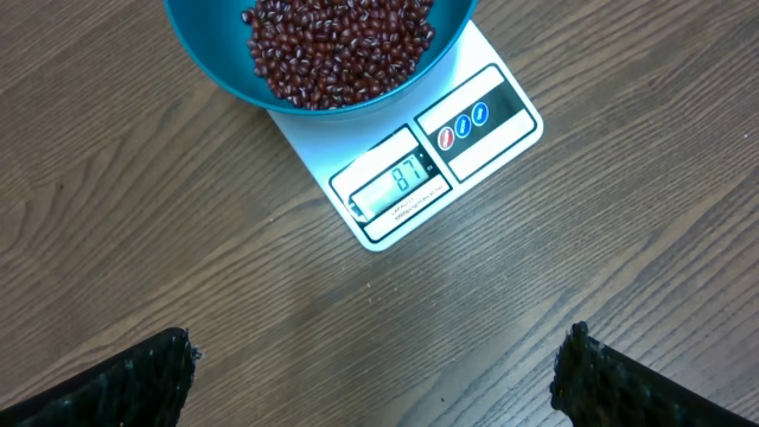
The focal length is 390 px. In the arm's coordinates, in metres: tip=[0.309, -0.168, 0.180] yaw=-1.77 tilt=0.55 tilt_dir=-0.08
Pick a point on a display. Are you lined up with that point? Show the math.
Display: pixel (407, 176)
Spot straight below the gripper: (398, 283)
Offset right in the image: about 0.007 m
Offset up in the image: about 0.075 m
Image right, in the arm's axes = (cos(yaw), sin(yaw)) = (cos(-1.77), sin(-1.77)) = (-0.198, -0.980)
Image up, in the arm's axes = (-sin(yaw), cos(yaw)) = (0.980, -0.198)
Move = offset right * image right + offset up * image up = 0.007 * (-0.198, -0.980) + 0.075 * (0.980, -0.198) = (0.072, -0.022) m
Goal = tip + move = (0.309, -0.168) + (0.072, -0.022) = (0.381, -0.190) m
Length of the move = sqrt(0.072^2 + (-0.022)^2) = 0.075 m
Lined up (within 0.02 m)? 0.075 >= 0.02, so no
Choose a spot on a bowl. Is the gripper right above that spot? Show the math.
Bowl: pixel (211, 30)
Spot straight below the gripper: (398, 283)
Offset right in the image: about -0.107 m
Offset up in the image: about 0.153 m
Image right, in the arm's axes = (cos(yaw), sin(yaw)) = (cos(-1.77), sin(-1.77)) = (-0.198, -0.980)
Image up, in the arm's axes = (-sin(yaw), cos(yaw)) = (0.980, -0.198)
Move = offset right * image right + offset up * image up = -0.107 * (-0.198, -0.980) + 0.153 * (0.980, -0.198) = (0.171, 0.075) m
Goal = tip + move = (0.309, -0.168) + (0.171, 0.075) = (0.480, -0.093) m
Length of the move = sqrt(0.171^2 + 0.075^2) = 0.187 m
Lined up (within 0.02 m)? 0.187 >= 0.02, so no
